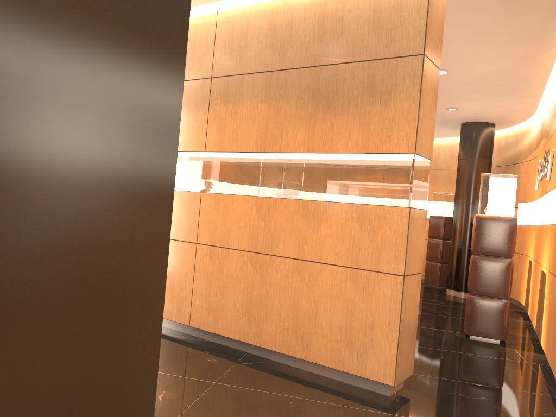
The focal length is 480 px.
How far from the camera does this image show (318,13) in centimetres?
414

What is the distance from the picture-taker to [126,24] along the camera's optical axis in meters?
0.71

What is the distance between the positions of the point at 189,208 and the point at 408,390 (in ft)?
8.69

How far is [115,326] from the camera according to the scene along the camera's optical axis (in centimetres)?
73

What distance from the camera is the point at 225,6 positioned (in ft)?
15.6

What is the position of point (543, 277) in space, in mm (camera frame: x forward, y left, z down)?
(5728, -3155, 817)

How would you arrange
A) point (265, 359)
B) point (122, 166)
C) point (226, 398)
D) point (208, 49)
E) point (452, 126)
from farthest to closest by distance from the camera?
1. point (452, 126)
2. point (208, 49)
3. point (265, 359)
4. point (226, 398)
5. point (122, 166)

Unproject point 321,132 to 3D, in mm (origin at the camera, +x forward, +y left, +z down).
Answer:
(4066, -369, -640)

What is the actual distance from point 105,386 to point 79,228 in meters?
0.25

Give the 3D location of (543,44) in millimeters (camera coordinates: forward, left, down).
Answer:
(5032, -2772, -1717)

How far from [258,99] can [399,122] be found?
1.41 metres

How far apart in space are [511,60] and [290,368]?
14.1ft

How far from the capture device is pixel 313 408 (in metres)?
3.32

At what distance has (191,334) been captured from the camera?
16.0ft

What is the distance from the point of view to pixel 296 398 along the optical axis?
348cm

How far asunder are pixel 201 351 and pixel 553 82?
18.7 ft

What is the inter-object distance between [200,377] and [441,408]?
1.82m

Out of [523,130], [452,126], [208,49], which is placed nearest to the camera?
[208,49]

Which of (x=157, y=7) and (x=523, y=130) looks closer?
(x=157, y=7)

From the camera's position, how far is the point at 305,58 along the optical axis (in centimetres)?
420

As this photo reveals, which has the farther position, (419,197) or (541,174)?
(541,174)

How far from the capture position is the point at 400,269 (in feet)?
11.9
